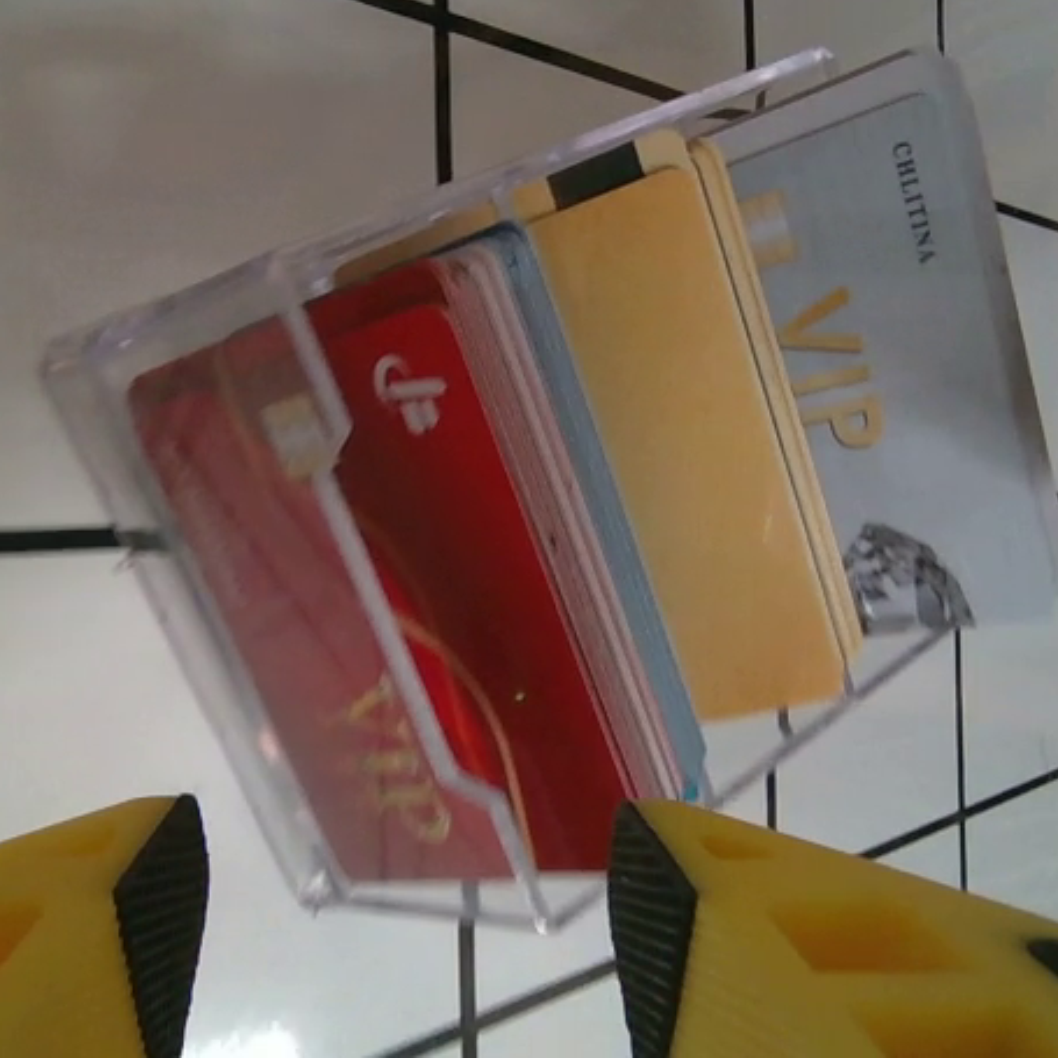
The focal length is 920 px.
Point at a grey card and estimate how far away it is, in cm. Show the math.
Location: (908, 338)
Edges: (831, 88), (994, 621)
Apparent size = sqrt((994 - 831)**2 + (621 - 88)**2) = 557 px
True size ~ 9.0 cm
Distance from the camera = focal length * true size / apparent size = 920 * 9.0 / 557 = 14.9 cm
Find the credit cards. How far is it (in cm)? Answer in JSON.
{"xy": [584, 524], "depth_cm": 12.3}
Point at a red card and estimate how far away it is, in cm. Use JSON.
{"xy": [422, 594], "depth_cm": 12.3}
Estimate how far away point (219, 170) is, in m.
0.15
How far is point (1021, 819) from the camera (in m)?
0.32
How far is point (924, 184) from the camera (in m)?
0.14
